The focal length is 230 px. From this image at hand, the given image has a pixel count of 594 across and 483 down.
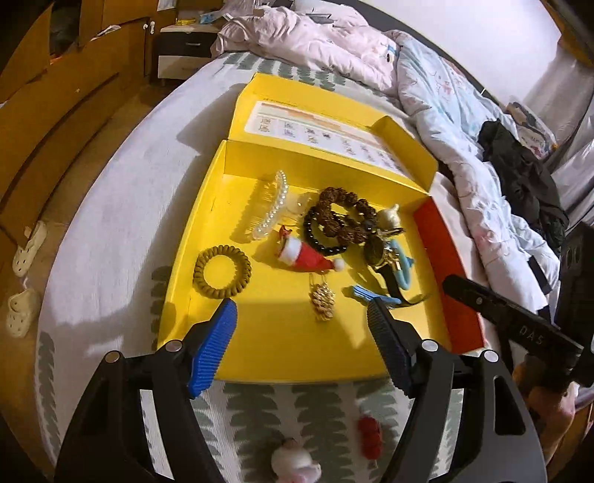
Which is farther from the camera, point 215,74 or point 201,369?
point 215,74

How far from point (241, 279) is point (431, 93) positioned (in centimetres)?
103.7

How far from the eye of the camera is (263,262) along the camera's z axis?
231 millimetres

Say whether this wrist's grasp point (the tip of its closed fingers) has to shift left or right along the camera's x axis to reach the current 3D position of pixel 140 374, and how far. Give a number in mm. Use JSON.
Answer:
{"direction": "left", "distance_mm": 57}

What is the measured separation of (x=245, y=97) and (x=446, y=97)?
1007 mm

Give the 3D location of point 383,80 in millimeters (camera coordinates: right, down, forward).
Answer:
(335, -633, 692)

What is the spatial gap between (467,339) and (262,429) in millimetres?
256

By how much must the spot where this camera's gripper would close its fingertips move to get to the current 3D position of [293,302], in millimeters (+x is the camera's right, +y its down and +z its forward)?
(-4, 23, 85)

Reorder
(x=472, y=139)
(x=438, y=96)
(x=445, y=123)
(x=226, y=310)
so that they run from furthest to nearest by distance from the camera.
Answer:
1. (x=472, y=139)
2. (x=438, y=96)
3. (x=445, y=123)
4. (x=226, y=310)

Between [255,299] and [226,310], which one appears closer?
[226,310]

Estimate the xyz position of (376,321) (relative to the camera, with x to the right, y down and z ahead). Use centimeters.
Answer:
(3.7, 3.8, 10.0)

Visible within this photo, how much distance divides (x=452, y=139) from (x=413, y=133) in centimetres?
13.1

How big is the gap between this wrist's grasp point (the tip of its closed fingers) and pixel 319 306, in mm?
91

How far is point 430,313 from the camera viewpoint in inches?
9.98

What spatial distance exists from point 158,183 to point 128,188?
4.4 centimetres

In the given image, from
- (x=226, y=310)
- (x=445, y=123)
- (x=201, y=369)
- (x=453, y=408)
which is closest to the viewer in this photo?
(x=201, y=369)

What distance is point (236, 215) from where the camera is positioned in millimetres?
256

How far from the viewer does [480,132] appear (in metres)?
0.85

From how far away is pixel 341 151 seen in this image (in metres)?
0.31

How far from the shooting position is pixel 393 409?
0.18 meters

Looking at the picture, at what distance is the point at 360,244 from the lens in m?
0.28

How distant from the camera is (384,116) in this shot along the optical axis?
0.47 m

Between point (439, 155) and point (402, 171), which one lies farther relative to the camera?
point (439, 155)

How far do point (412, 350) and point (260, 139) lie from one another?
274 millimetres

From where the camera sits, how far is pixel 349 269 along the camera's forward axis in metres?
0.26

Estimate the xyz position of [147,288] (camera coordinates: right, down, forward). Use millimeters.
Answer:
(-140, 43, 176)

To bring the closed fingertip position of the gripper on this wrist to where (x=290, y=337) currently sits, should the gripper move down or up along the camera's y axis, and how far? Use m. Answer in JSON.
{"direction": "down", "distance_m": 0.052}
